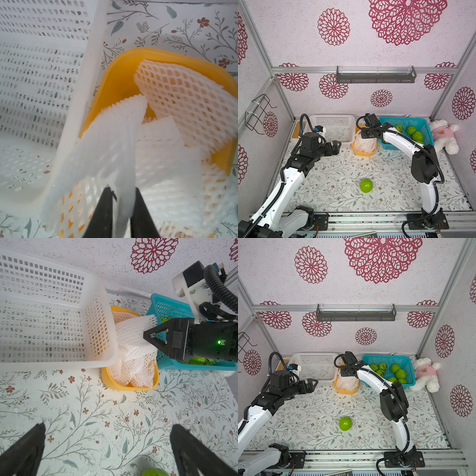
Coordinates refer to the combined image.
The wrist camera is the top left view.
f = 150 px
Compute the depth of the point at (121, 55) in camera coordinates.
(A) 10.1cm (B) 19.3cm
(B) 19.3cm
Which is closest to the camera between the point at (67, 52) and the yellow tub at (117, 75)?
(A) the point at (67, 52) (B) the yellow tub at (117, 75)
(B) the yellow tub at (117, 75)
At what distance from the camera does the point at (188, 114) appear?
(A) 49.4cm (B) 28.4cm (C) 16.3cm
(C) 16.3cm
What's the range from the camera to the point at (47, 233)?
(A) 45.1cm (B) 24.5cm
(B) 24.5cm
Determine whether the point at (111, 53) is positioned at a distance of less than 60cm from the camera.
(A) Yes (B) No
(A) Yes
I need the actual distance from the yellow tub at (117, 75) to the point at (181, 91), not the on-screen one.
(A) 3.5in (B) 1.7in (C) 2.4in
(A) 3.5in
